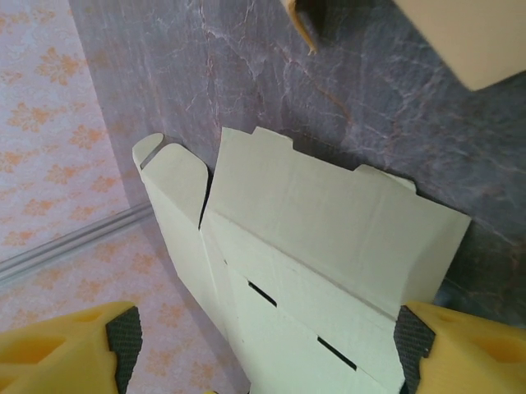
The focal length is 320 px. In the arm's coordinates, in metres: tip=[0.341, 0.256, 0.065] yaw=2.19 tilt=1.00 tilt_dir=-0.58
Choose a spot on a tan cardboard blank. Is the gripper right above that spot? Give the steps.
Tan cardboard blank: pixel (477, 36)
Spot straight below the gripper: (345, 263)
Error right in the picture ≈ 0.004 m
Error up in the picture ≈ 0.069 m
Picture right, in the arm's axes = (cos(yaw), sin(yaw)) = (cos(2.19), sin(2.19)) = (-0.580, 0.814)
Picture up, in the arm's axes = (-sin(yaw), cos(yaw)) = (-0.814, -0.580)
Move = error right × picture right + error up × picture up = 0.004 × (-0.580, 0.814) + 0.069 × (-0.814, -0.580) = (-0.058, -0.037) m
New position = tip + move = (0.341, 0.256) + (-0.058, -0.037) = (0.283, 0.219) m
Distance to move = √((-0.058)² + (-0.037)²) = 0.069 m
Lined up (within 0.02 m)? 0.069 ≥ 0.02, so no
